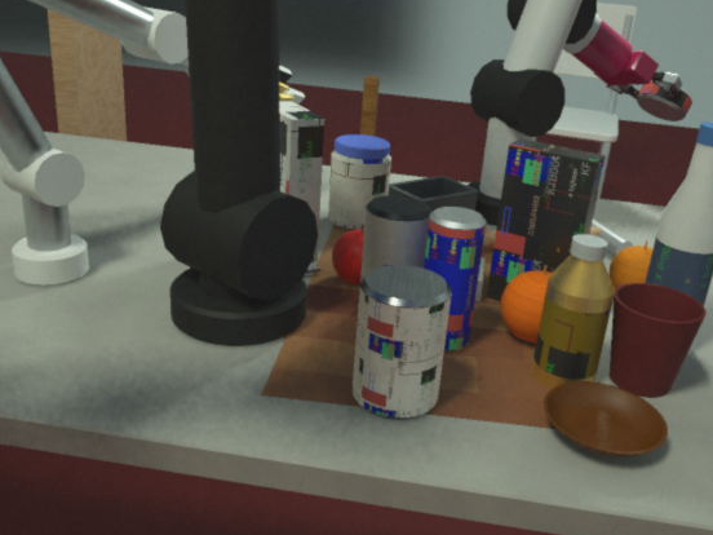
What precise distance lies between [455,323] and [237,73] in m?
0.301

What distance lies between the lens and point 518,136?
1.007m

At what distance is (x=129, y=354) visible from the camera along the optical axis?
66.7 cm

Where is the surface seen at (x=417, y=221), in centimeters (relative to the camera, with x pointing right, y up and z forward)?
(6.0, 4.4, 69.8)

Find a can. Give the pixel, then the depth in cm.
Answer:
[456, 265], 66.2 cm

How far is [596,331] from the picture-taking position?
2.057 ft

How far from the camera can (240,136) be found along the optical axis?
63.1 centimetres

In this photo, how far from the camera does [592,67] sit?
44.17 inches

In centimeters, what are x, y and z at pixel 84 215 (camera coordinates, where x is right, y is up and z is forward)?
(-35.6, 6.9, 97.1)

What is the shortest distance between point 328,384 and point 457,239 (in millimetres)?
173

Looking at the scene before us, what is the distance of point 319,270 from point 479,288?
186 mm

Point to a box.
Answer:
(541, 208)

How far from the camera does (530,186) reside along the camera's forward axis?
750 mm

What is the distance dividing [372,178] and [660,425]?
0.494 m

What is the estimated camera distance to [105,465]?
1438mm

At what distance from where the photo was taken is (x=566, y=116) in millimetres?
2582

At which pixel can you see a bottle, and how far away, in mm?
(694, 220), 666 mm

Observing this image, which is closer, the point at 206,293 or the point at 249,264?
the point at 249,264
